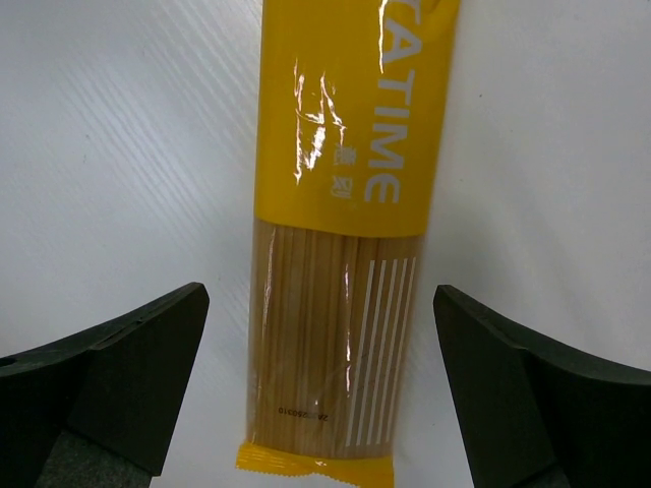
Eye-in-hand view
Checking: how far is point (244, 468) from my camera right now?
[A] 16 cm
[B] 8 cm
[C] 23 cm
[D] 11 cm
C
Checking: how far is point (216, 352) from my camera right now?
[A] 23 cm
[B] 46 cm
A
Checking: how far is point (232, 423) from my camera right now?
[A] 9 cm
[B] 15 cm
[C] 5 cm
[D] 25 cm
D
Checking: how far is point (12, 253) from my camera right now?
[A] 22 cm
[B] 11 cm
A
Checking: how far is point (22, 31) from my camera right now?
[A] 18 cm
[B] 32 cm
A
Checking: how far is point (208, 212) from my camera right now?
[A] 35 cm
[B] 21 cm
B
